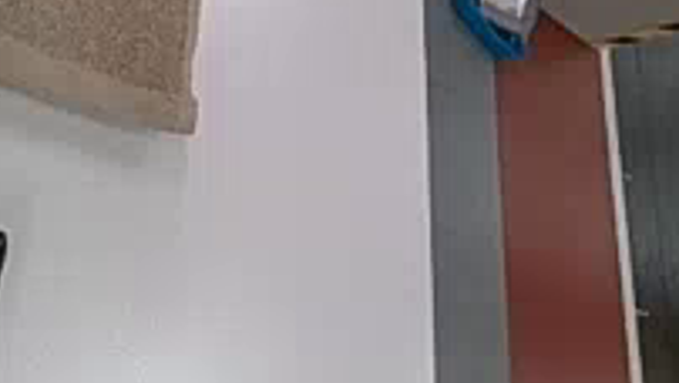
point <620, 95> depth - 3.191m.
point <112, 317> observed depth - 0.279m.
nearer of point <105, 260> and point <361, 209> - Point <105, 260>.
